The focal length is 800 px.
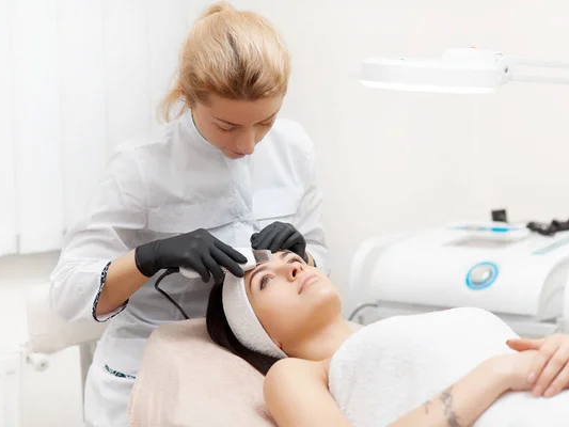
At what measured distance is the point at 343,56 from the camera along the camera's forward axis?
2.46 meters

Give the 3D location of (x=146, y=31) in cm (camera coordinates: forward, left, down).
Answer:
(246, 42, -56)

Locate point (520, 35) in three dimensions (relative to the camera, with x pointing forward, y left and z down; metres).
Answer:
(2.13, -0.63, -0.48)

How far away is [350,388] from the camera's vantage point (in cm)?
126

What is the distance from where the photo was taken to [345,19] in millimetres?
2440

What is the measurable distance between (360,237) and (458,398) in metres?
1.44

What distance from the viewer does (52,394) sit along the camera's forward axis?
2.24m

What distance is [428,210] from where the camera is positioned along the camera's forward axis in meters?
2.39

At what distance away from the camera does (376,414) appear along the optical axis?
122 cm

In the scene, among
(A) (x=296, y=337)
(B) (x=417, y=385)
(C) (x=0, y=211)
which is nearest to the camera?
(B) (x=417, y=385)

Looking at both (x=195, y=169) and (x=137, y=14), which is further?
(x=137, y=14)

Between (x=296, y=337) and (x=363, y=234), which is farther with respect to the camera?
(x=363, y=234)

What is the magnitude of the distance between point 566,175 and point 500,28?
439mm

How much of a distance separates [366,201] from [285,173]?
0.71m

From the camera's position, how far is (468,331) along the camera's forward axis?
1.23 meters

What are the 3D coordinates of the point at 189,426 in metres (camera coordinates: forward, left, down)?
(1.19, 0.14, 0.32)

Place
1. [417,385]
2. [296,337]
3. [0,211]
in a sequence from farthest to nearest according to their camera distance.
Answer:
[0,211], [296,337], [417,385]

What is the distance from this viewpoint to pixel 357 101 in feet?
8.06

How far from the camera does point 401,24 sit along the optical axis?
233 cm

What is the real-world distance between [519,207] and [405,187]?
1.18 ft

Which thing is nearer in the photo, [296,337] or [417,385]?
[417,385]

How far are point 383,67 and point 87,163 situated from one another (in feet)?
4.36

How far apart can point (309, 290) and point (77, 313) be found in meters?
0.49
